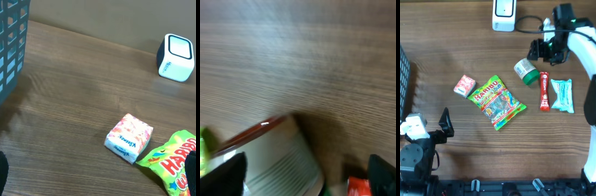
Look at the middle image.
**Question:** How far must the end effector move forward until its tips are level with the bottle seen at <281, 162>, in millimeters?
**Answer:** That'd be 22 millimeters.

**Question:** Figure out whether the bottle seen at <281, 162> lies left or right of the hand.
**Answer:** From what I can see, left.

